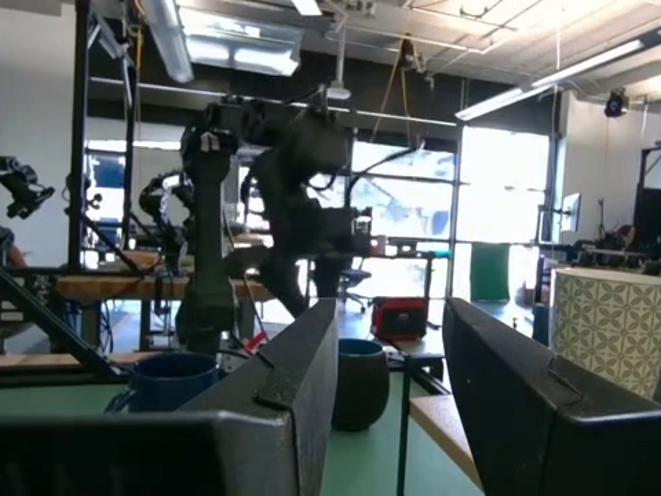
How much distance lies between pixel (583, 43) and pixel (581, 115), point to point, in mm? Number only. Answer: 891
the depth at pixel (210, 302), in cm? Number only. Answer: 68.1
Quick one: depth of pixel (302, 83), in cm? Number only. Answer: 446.5
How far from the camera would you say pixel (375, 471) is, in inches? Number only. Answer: 18.8
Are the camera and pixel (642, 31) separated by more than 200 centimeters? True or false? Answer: True.
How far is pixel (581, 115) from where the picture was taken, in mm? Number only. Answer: 4346
